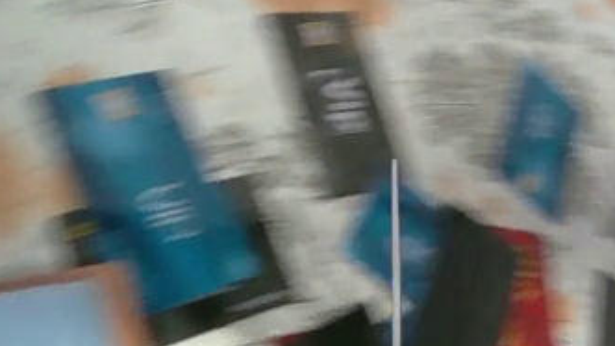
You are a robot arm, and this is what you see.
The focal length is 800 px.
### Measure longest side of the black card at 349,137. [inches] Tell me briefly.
around 3.3 inches

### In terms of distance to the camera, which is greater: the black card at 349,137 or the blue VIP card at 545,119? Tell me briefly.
I'd go with the blue VIP card.

